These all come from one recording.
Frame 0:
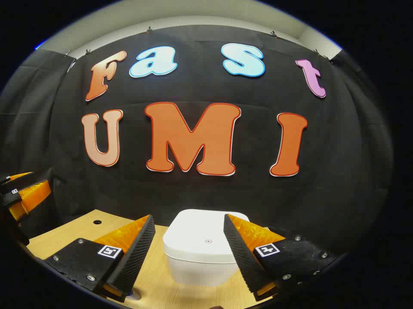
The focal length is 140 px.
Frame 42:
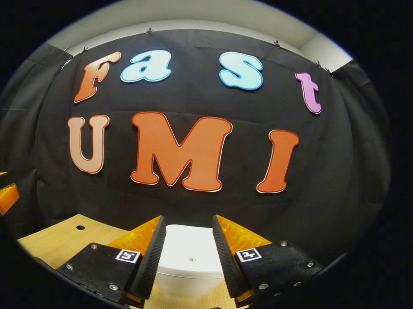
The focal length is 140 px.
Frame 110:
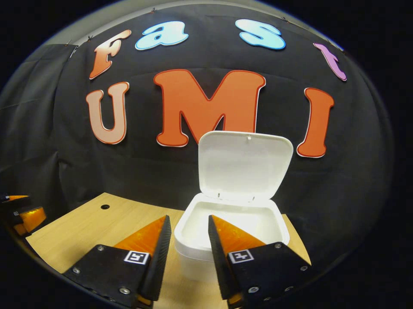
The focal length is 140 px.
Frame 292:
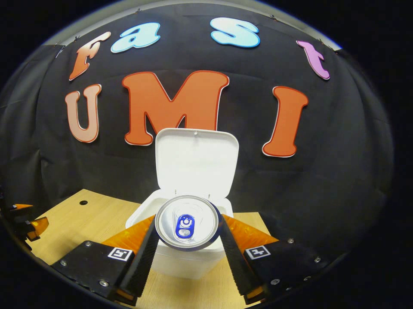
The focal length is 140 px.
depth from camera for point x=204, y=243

Around 10.2 centimetres

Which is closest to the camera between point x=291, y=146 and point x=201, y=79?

Point x=201, y=79

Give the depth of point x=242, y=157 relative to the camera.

Around 47.4 centimetres

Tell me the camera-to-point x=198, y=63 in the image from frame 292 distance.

Around 33.8 centimetres

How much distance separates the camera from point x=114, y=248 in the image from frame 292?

Around 5.5 centimetres

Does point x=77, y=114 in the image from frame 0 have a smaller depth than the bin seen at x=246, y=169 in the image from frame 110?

No

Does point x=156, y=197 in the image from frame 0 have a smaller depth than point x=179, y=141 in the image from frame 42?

No

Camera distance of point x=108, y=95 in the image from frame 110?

Around 40.4 centimetres

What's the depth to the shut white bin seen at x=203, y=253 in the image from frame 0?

Around 18.3 centimetres

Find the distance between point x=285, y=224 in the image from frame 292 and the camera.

Around 52.3 centimetres

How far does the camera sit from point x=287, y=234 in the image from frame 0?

Around 47.7 centimetres

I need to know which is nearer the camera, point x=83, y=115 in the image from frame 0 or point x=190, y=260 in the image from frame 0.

Point x=190, y=260 in the image from frame 0

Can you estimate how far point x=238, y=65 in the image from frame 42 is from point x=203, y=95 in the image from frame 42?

Around 23.9 centimetres

